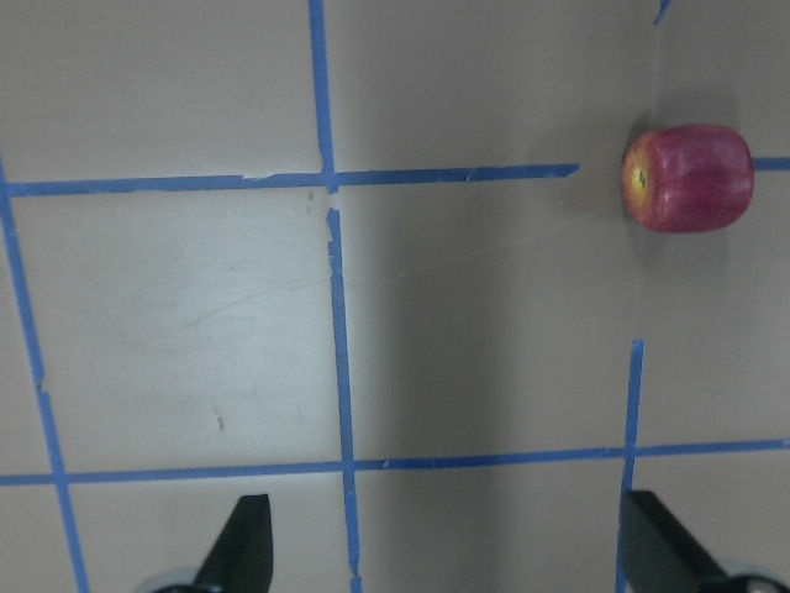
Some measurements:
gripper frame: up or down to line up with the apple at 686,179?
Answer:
up
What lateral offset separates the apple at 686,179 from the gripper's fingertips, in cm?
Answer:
right by 17.0
